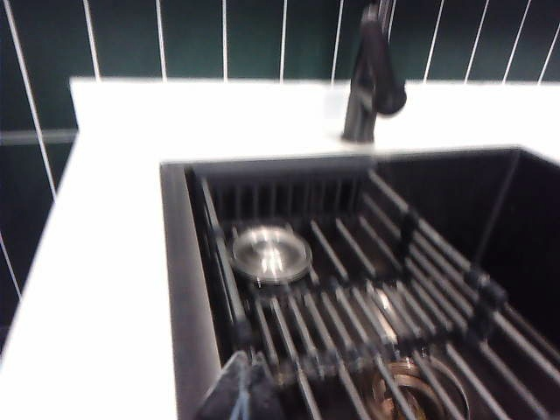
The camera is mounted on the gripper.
| fingertip plane to the round metal drain at pixel <270, 255> (m) | 0.252 |
| the slatted rack at pixel <367, 307> depth (m) | 0.355 |
